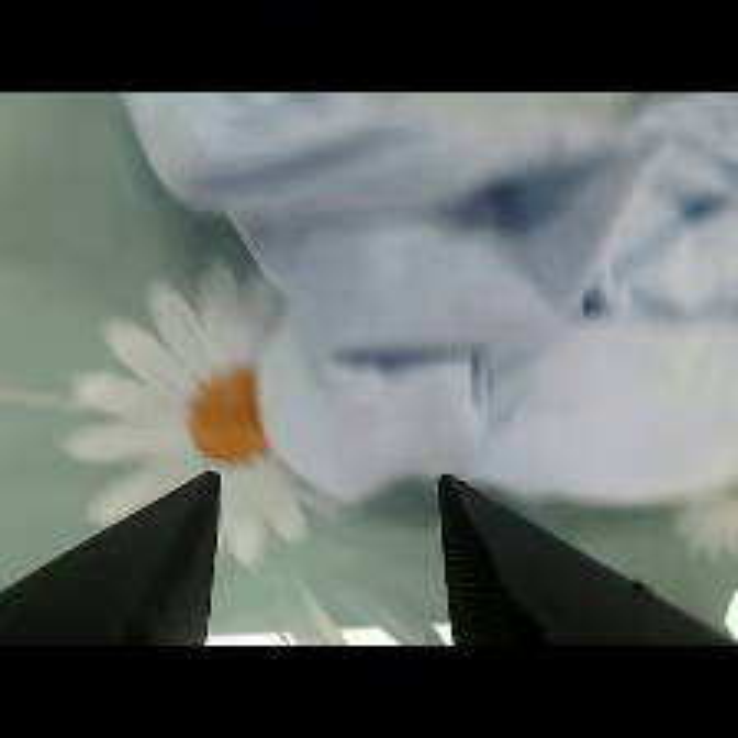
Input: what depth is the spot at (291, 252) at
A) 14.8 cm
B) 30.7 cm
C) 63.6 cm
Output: B
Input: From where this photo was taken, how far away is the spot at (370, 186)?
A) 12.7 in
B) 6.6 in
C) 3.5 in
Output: A
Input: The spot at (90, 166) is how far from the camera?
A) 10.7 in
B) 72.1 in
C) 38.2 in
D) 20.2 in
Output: A
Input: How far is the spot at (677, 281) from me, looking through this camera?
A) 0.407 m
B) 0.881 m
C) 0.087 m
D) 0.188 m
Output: A
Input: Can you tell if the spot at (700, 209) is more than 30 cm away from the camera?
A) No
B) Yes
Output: B
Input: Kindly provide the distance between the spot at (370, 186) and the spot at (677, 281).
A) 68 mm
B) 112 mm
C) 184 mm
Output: C
